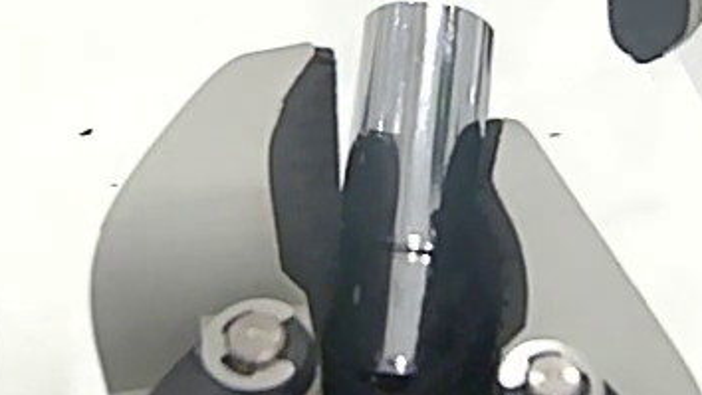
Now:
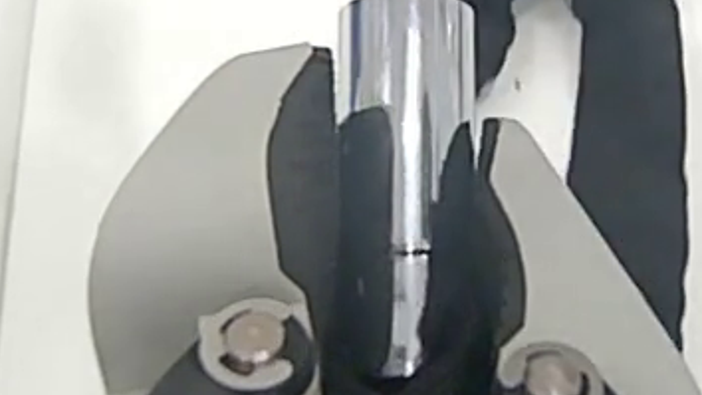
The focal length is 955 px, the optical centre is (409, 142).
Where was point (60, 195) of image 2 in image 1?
out of view
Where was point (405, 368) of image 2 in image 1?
moved
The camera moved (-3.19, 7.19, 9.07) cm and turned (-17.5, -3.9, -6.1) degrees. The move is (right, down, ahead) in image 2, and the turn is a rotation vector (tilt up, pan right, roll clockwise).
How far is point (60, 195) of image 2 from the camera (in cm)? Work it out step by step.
In image 1: out of view, so can't triangulate
Estimated depth ≈ 26.4 cm
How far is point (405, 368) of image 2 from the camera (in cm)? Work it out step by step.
In image 1: it moved, so can't triangulate
Estimated depth ≈ 10.6 cm
